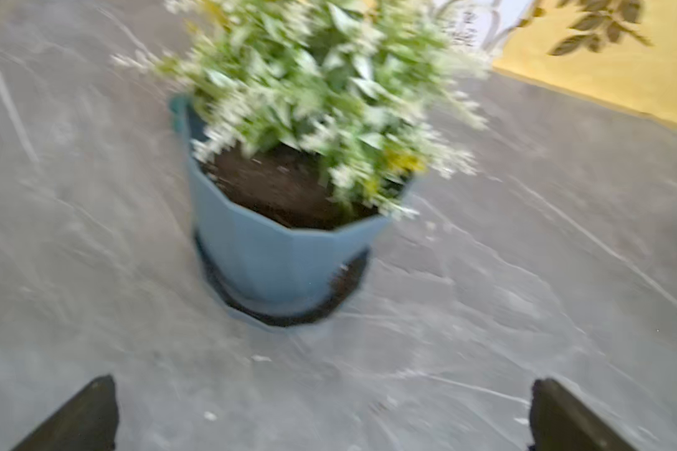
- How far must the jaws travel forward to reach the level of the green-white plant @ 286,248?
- 102mm.
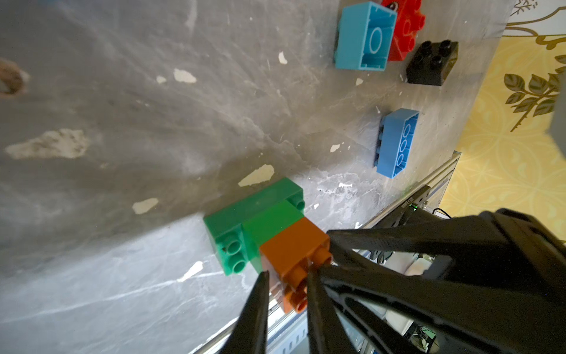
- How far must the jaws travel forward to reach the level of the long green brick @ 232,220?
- 27mm.
